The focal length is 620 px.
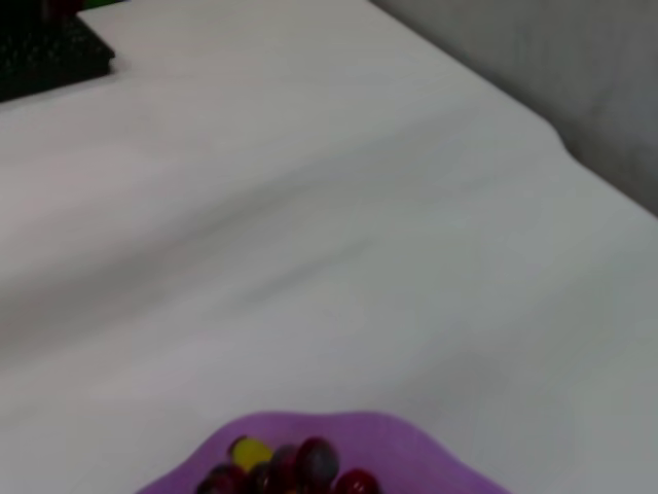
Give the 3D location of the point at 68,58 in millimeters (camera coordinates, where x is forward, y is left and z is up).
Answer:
(558, 237, 169)

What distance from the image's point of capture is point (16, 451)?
0.337 meters

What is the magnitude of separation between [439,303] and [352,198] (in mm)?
118

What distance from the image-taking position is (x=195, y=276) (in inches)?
16.93

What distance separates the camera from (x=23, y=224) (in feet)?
1.465

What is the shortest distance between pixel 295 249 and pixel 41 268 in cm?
17.2

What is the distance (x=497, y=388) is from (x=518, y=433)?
0.031 metres

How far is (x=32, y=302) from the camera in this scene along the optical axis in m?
0.403

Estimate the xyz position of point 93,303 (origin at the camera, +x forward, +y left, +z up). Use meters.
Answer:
(0.407, 0.158, -0.035)

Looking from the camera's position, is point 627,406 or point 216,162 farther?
point 216,162

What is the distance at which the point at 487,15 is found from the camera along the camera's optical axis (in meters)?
0.616

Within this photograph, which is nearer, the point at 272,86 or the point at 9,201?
the point at 9,201

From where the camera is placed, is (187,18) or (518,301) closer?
(518,301)

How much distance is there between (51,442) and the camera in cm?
34.2

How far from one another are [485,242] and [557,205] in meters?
0.084

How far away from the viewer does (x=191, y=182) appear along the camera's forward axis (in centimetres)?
49.4

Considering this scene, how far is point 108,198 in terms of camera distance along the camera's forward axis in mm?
474

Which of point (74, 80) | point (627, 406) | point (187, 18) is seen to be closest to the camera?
point (627, 406)

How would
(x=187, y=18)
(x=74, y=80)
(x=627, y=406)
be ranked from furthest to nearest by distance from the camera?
(x=187, y=18), (x=74, y=80), (x=627, y=406)

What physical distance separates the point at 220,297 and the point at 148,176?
13.6cm

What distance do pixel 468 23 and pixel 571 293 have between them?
0.324 metres

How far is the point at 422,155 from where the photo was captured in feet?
1.791

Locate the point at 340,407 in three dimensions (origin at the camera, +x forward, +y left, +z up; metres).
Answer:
(0.373, -0.003, -0.095)
